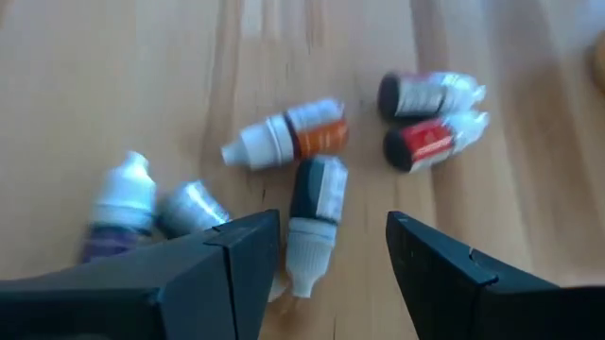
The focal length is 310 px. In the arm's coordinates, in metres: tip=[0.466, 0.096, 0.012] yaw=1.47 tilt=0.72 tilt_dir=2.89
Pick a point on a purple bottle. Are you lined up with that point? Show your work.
Purple bottle: at (120, 225)
Going straight down, the gripper lands at: (337, 222)
Gap right in the picture: about -0.071 m
Gap up in the picture: about -0.004 m
Picture right, in the arm's axes = (cos(yaw), sin(yaw)) = (cos(1.47), sin(1.47)) = (0.101, 0.995)
Picture up, in the arm's axes = (-sin(yaw), cos(yaw)) = (-0.995, 0.101)
Move = gap right * picture right + gap up * picture up = -0.071 * (0.101, 0.995) + (-0.004) * (-0.995, 0.101) = (-0.003, -0.071) m
New position = tip + move = (0.466, 0.096) + (-0.003, -0.071) = (0.463, 0.025) m
Length of the move = sqrt((-0.003)^2 + (-0.071)^2) = 0.071 m
Lined up (within 0.02 m)? 0.071 >= 0.02, so no
